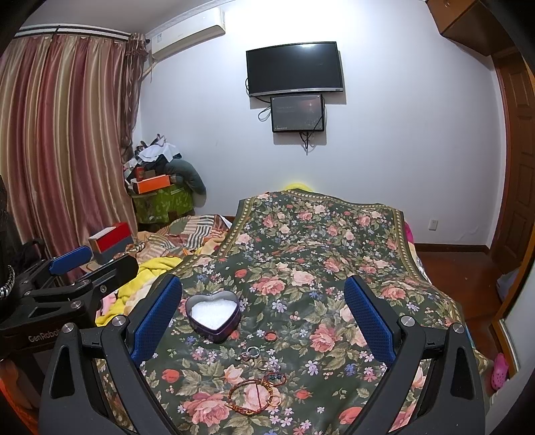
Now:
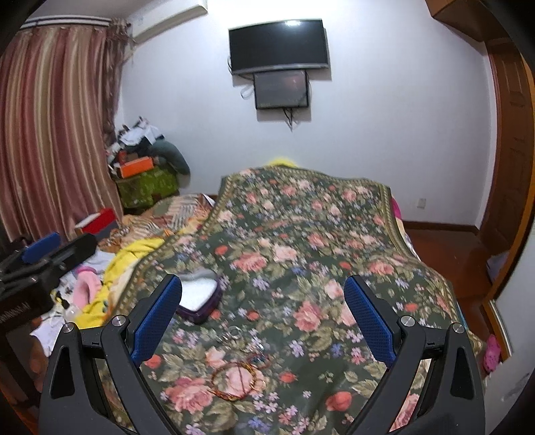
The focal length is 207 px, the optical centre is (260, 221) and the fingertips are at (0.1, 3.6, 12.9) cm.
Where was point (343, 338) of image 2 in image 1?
[356, 358]
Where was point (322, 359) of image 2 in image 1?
[336, 377]
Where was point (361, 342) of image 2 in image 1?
[373, 361]
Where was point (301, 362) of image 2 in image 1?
[316, 380]
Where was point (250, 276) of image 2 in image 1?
[268, 299]
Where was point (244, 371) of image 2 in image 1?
[261, 388]
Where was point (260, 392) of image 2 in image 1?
[276, 407]
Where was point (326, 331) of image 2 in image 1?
[340, 351]
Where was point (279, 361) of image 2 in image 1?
[294, 379]
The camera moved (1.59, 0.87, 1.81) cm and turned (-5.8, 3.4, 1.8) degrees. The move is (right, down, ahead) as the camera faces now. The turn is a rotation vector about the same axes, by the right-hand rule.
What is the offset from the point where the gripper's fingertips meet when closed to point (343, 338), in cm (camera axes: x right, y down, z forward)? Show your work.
In image 1: (356, 358)
Lens distortion: too large to triangulate
Estimated depth ≈ 23.0 cm
Right of the camera ≈ 11.1 cm
Down from the camera ≈ 15.7 cm
Offset = (right, down, depth) − fingertips = (11.1, 15.7, 23.0) − (0.1, 3.6, 12.9) = (11.0, 12.1, 10.1) cm
Is that point where the fingertips would close? no
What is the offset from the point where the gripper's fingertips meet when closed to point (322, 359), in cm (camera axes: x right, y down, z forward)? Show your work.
In image 1: (336, 377)
Lens distortion: too large to triangulate
Estimated depth ≈ 21.5 cm
Right of the camera ≈ 7.9 cm
Down from the camera ≈ 17.7 cm
Offset = (right, down, depth) − fingertips = (7.9, 17.7, 21.5) − (0.1, 3.6, 12.9) = (7.8, 14.1, 8.6) cm
Is that point where the fingertips would close? no
